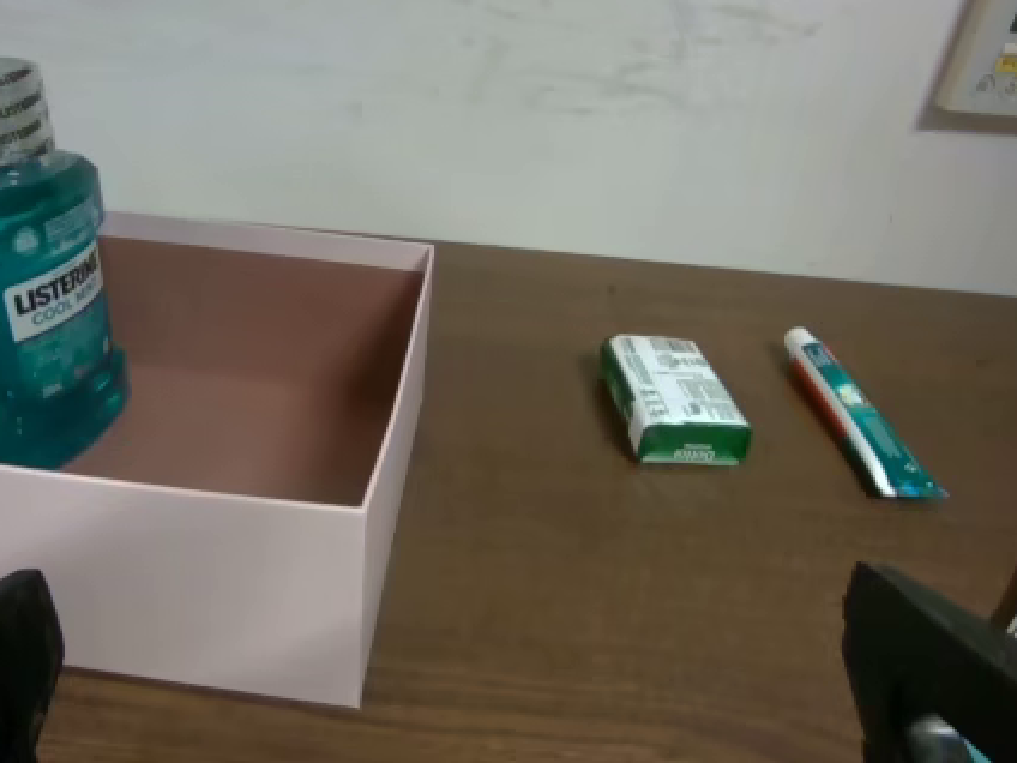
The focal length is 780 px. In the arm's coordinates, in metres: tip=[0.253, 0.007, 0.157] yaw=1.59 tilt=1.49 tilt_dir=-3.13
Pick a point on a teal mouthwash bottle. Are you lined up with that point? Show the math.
Teal mouthwash bottle: pixel (15, 214)
Going straight down, the gripper lands: below the picture
Gap right in the picture: about -0.157 m
Gap up in the picture: about 0.211 m
Picture right, in the arm's axes = (cos(yaw), sin(yaw)) = (cos(1.59), sin(1.59)) = (-0.019, 1.000)
Picture up, in the arm's axes = (-sin(yaw), cos(yaw)) = (-1.000, -0.019)
Move = gap right * picture right + gap up * picture up = -0.157 * (-0.019, 1.000) + 0.211 * (-1.000, -0.019) = (-0.208, -0.161) m
New position = tip + move = (0.253, 0.007) + (-0.208, -0.161) = (0.045, -0.154) m
Length of the move = sqrt((-0.208)^2 + (-0.161)^2) = 0.263 m
Lined up (within 0.02 m)? 0.263 >= 0.02, so no
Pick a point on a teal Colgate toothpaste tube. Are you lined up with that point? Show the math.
Teal Colgate toothpaste tube: pixel (895, 473)
Going straight down, the gripper lands: below the picture
Gap right in the picture: about 0.246 m
Gap up in the picture: about 0.240 m
Picture right, in the arm's axes = (cos(yaw), sin(yaw)) = (cos(1.59), sin(1.59)) = (-0.019, 1.000)
Picture up, in the arm's axes = (-sin(yaw), cos(yaw)) = (-1.000, -0.019)
Move = gap right * picture right + gap up * picture up = 0.246 * (-0.019, 1.000) + 0.240 * (-1.000, -0.019) = (-0.245, 0.241) m
New position = tip + move = (0.253, 0.007) + (-0.245, 0.241) = (0.008, 0.248) m
Length of the move = sqrt((-0.245)^2 + 0.241^2) = 0.344 m
Lined up (within 0.02 m)? 0.344 >= 0.02, so no
